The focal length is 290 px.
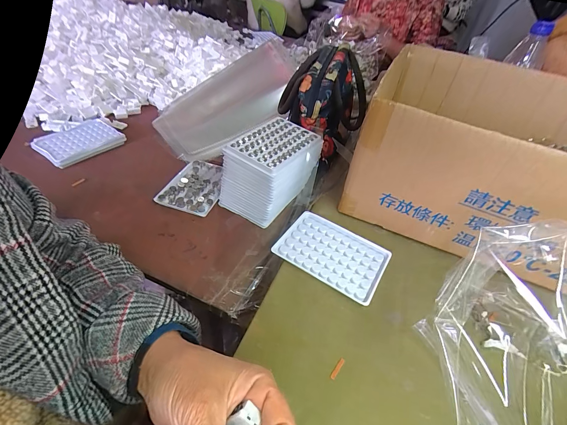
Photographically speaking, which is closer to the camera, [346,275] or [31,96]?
[346,275]

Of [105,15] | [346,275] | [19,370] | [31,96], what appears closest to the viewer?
[19,370]

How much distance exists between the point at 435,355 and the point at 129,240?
1.332ft

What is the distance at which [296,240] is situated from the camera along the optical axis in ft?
1.25

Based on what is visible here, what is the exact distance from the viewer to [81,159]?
0.53 meters

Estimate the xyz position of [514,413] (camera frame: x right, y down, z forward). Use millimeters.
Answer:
(214, 186, 269)

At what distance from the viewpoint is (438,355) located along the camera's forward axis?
28.6 cm

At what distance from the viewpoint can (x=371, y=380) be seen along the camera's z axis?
0.27 m

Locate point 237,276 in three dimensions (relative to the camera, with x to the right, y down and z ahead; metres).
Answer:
(-0.061, 0.084, 0.385)

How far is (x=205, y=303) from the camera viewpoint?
0.36 m

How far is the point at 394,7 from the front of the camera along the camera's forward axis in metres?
1.02

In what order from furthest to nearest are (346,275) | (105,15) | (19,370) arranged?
(105,15), (346,275), (19,370)

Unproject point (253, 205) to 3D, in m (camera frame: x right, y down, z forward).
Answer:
(-0.044, -0.010, 0.428)

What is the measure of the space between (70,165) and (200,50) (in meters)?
0.43

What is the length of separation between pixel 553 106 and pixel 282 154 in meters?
0.45

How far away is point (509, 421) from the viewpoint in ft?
0.86

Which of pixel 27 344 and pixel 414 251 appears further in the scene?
pixel 414 251

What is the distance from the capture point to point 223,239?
1.418ft

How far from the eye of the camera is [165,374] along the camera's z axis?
20.3 centimetres

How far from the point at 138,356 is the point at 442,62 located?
22.89 inches

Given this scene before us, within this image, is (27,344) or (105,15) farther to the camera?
(105,15)

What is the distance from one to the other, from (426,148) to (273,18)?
7.490ft

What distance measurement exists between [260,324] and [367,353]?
0.11m
